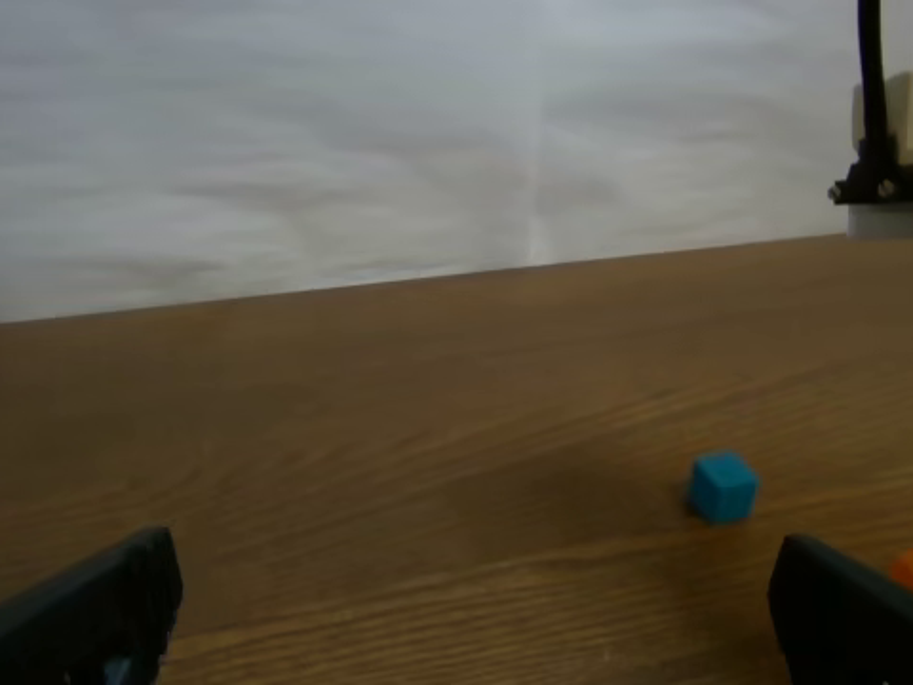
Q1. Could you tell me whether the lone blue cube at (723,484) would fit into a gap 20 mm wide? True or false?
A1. False.

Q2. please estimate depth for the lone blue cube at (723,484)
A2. Close to 0.342 m.

